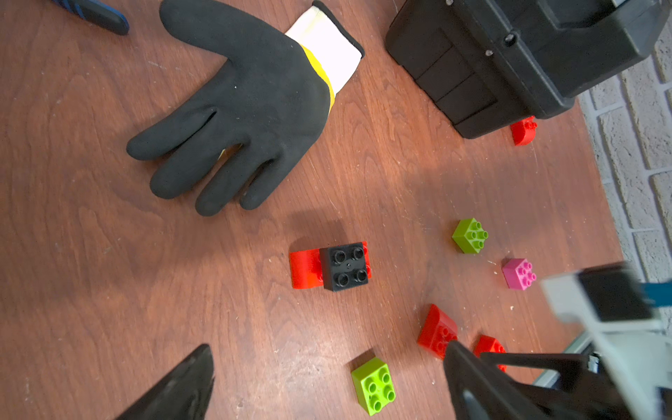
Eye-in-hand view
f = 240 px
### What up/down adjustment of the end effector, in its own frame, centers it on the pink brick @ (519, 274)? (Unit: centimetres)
13.4 cm down

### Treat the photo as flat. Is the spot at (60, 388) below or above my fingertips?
below

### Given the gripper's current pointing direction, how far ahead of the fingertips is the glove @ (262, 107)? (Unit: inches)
6.9 in

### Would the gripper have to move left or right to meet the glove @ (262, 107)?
left

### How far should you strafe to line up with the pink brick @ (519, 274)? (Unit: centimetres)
27.0 cm right

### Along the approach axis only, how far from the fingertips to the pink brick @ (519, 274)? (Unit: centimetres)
20.2 cm

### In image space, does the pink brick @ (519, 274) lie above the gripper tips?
yes

